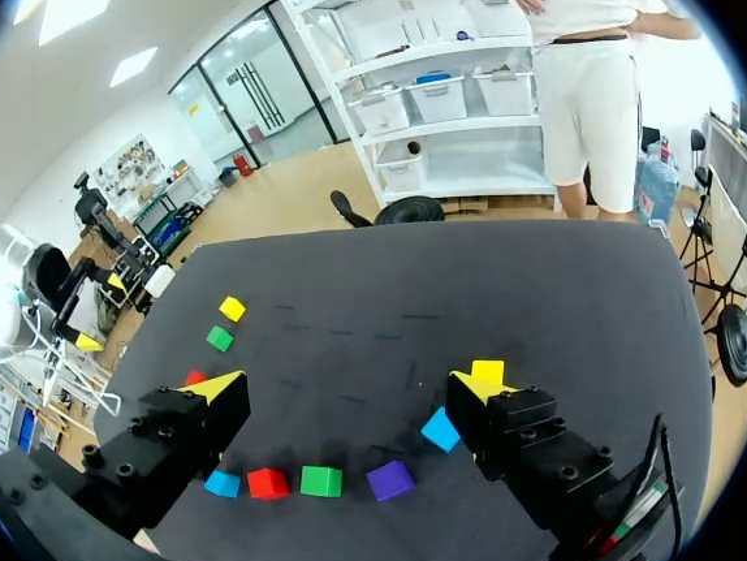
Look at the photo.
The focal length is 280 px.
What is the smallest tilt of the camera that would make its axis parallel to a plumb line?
Approximately 46°.
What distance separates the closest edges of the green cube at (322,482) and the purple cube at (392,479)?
Approximately 3.5 cm.
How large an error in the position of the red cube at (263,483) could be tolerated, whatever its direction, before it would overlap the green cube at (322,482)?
Approximately 3.0 cm.
